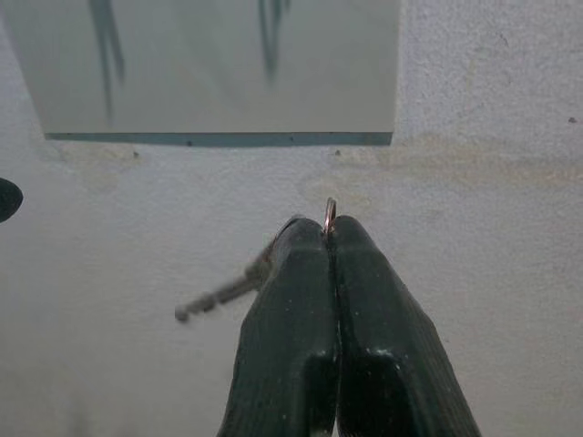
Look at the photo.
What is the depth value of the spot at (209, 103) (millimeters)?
The depth is 249mm.

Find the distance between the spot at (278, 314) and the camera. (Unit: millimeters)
It's about 62mm away.

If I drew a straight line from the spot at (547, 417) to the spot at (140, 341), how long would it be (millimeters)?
Close to 380mm.

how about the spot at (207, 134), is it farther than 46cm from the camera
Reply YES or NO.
NO.

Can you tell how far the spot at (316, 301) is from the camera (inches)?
About 2.5in from the camera.

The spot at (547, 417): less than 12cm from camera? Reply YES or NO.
NO.

